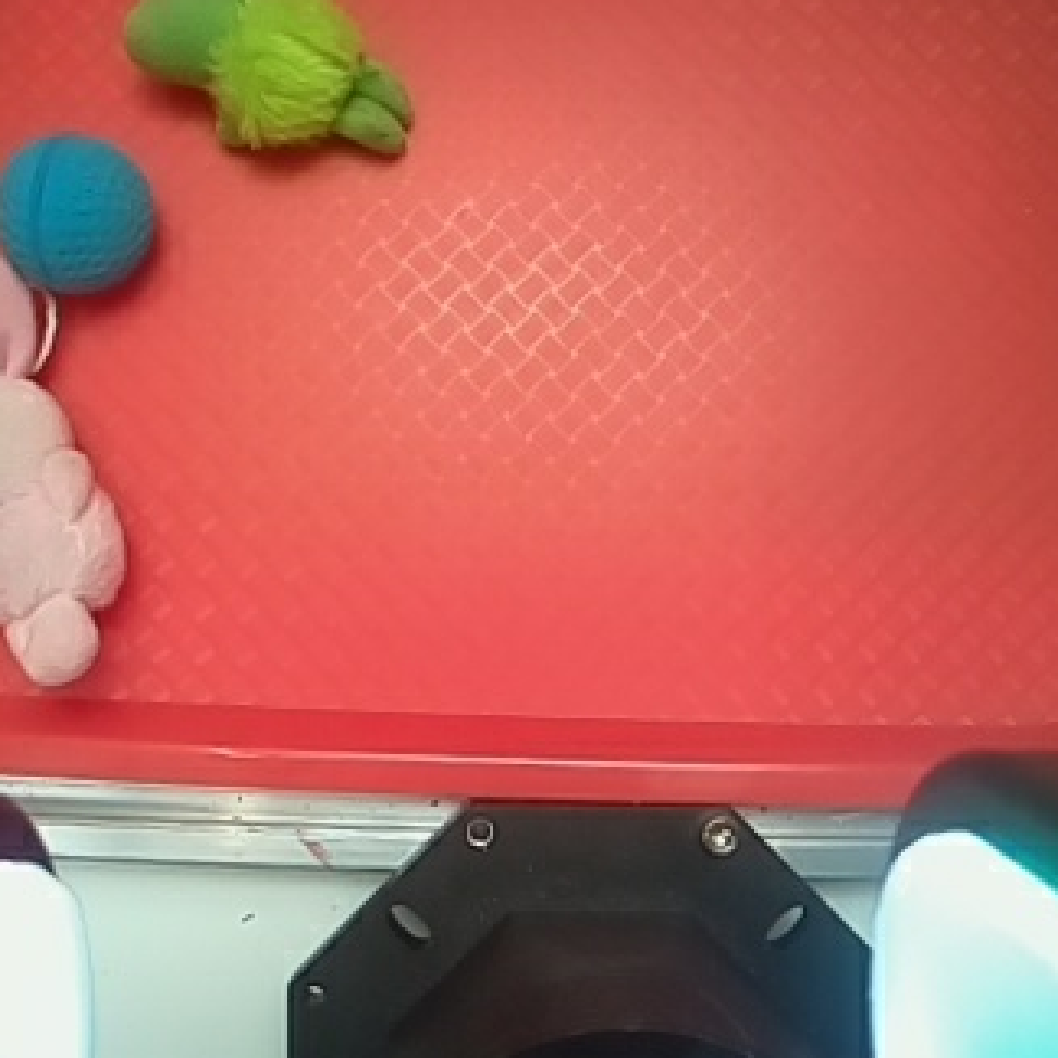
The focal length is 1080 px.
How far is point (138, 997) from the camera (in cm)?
30.9
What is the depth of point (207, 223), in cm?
31.6
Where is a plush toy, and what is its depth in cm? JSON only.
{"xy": [275, 53], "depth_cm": 29.7}
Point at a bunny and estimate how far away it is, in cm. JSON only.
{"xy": [14, 491], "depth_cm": 28.6}
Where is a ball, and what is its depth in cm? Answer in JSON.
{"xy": [73, 213], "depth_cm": 29.3}
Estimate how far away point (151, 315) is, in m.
0.314
